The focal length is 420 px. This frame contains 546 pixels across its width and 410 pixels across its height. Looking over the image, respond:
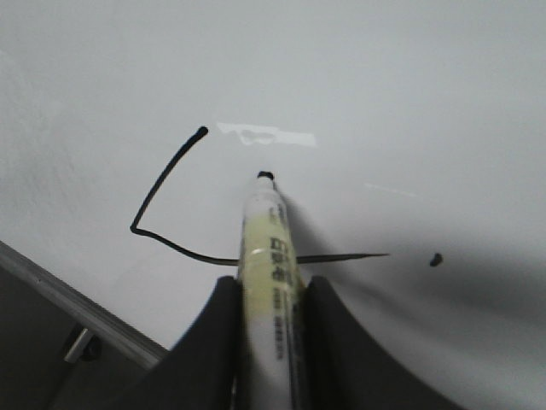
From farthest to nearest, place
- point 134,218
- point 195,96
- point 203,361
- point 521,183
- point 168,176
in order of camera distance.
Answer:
point 134,218, point 168,176, point 195,96, point 521,183, point 203,361

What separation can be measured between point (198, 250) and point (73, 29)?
0.433ft

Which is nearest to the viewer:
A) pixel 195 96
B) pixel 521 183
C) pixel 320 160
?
pixel 521 183

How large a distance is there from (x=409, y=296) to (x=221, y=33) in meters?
0.122

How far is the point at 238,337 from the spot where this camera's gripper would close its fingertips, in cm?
3.6

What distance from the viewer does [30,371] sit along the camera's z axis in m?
1.186

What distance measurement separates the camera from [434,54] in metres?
0.123

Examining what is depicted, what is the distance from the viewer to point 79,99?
230 mm

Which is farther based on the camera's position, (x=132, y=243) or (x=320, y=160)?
(x=132, y=243)

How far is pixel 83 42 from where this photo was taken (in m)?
0.217

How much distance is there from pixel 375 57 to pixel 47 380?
144.1 centimetres

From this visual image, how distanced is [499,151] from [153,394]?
108mm

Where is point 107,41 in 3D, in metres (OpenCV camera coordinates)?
(-0.082, -0.076, 0.206)

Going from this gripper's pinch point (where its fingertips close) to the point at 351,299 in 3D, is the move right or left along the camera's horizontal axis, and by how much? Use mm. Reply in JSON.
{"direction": "right", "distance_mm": 28}

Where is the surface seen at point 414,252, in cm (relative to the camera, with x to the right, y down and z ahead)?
(4.6, 1.9, 14.1)

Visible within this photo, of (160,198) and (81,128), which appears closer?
(160,198)

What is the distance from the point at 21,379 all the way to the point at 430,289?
1.368 metres

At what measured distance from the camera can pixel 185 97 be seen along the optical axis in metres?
0.185

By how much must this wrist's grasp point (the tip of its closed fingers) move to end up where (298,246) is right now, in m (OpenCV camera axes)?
(0.008, -0.012, 0.051)

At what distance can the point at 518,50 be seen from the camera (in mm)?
111

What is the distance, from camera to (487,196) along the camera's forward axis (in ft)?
0.407

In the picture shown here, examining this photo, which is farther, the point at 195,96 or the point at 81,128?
the point at 81,128

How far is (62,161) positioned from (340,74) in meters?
0.190

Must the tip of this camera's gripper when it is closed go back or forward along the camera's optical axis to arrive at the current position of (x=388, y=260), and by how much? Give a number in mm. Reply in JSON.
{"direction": "forward", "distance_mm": 30}

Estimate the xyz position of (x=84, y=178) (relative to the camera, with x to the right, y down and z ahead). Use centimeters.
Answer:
(-11.3, -1.1, 24.6)

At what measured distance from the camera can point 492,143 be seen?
0.120 meters

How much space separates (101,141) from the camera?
228 millimetres
